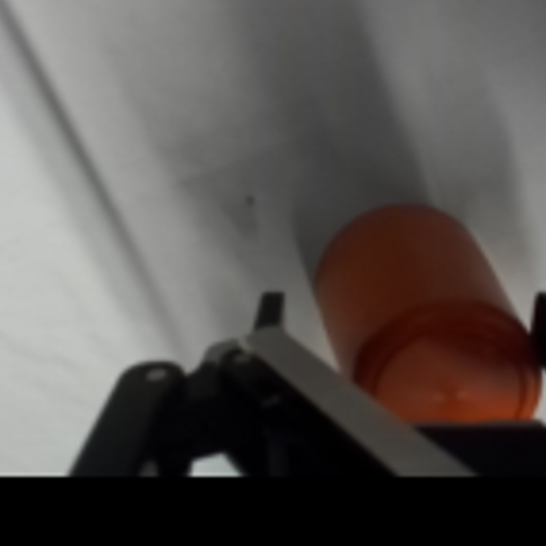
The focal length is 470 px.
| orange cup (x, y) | (424, 313) |
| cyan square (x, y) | not in frame |
